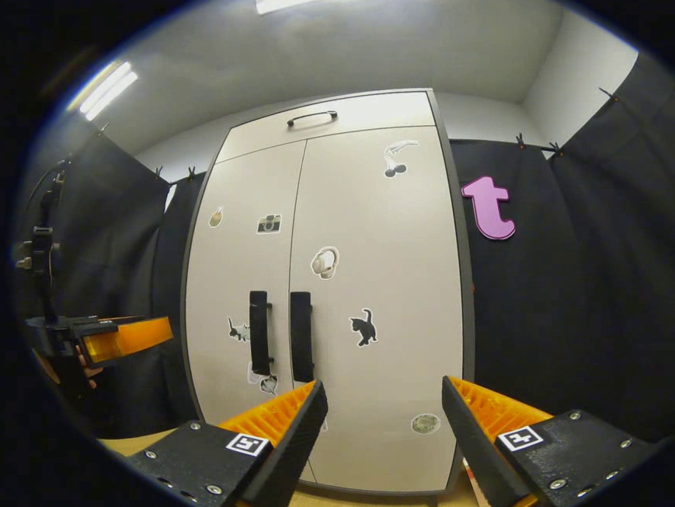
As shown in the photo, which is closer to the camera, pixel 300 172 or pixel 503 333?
pixel 300 172

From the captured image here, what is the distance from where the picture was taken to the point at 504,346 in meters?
0.588

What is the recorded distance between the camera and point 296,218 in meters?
0.403

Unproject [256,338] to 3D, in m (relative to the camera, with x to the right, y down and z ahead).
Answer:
(-0.123, 0.139, 0.334)

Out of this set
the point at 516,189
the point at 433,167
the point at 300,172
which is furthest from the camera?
the point at 516,189

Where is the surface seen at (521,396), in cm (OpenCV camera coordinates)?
(56.4, 52.2, 50.0)

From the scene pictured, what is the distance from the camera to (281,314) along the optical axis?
362 mm

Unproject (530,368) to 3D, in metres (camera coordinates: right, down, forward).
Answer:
(0.587, 0.414, 0.522)

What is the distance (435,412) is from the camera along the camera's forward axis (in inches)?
10.21

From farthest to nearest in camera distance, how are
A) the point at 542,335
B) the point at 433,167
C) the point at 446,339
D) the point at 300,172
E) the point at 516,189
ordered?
1. the point at 516,189
2. the point at 542,335
3. the point at 300,172
4. the point at 433,167
5. the point at 446,339

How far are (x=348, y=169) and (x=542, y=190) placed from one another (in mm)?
765

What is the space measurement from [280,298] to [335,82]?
176.5 centimetres

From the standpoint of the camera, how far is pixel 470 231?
73.2 cm

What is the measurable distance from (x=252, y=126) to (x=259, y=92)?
1.481 m

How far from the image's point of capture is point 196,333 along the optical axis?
0.407 metres

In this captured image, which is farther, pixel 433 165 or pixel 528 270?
pixel 528 270

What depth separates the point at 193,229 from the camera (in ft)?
1.538

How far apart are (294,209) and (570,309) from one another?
0.862 metres

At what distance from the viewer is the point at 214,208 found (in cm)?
47.3

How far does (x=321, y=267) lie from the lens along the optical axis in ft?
1.197

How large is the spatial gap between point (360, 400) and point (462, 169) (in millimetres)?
879

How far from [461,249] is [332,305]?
20.0cm
